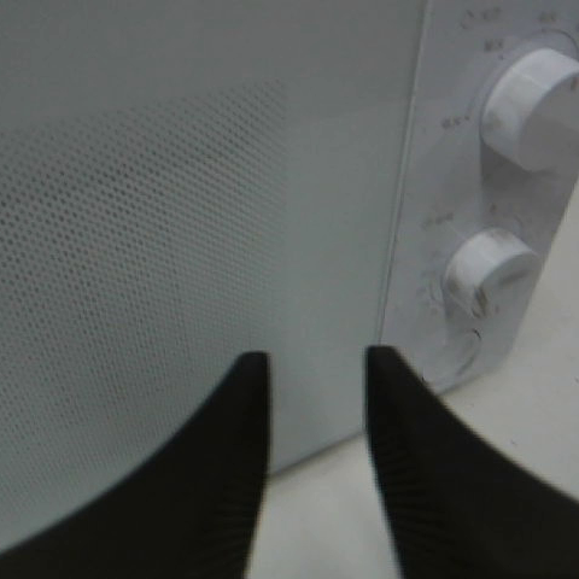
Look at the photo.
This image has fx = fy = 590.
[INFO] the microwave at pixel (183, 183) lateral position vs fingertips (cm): left: 4
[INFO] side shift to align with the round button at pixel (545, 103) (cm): right: 7
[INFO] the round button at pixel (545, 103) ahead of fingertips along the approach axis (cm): 10
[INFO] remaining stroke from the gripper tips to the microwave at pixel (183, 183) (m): 0.06
